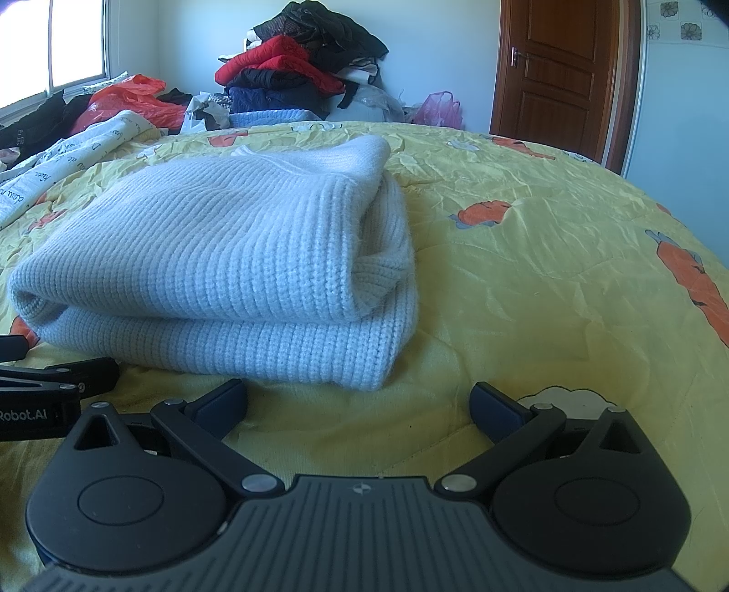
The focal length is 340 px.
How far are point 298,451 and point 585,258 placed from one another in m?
0.260

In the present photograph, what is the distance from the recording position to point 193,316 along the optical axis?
128 millimetres

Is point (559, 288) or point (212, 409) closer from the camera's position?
point (212, 409)

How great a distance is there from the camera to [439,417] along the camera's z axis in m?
0.133

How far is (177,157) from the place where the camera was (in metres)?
0.470

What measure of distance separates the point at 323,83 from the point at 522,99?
1.301 metres

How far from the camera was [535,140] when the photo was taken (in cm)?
189.1

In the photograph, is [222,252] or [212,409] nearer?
[212,409]

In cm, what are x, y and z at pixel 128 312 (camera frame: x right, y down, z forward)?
(-10.6, 0.4, 13.1)

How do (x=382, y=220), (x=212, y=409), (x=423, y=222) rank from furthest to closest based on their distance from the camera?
(x=423, y=222), (x=382, y=220), (x=212, y=409)

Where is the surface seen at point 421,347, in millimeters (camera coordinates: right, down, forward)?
(30, 21, 160)

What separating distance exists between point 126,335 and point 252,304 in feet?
0.253

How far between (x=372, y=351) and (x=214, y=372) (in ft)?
0.235

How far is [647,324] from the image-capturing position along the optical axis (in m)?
0.171

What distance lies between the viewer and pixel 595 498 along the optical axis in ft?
0.143

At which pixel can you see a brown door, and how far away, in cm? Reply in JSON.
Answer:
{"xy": [561, 64], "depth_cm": 151.7}

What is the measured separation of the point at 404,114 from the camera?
5.824 ft

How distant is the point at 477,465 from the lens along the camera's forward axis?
0.062m
